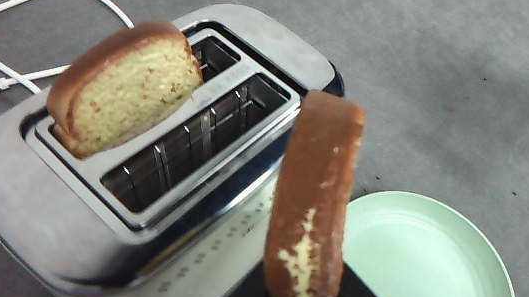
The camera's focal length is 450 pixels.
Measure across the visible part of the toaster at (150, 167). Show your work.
Physical size ≈ 25.0 cm
Edge pixels: (39, 280), (287, 29)
Apparent size = √((287 − 39)² + (280 − 29)²) = 353 px
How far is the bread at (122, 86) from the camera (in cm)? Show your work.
Physical size ≈ 10.2 cm
Edge pixels: (54, 129), (188, 45)
Apparent size = √((188 − 54)² + (129 − 45)²) = 158 px
Depth = focal length × physical size ÷ apparent size = 450 × 10.2 ÷ 158 = 29.1 cm
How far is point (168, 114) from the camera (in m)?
0.321
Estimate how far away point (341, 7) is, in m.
0.708
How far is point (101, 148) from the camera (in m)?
0.295
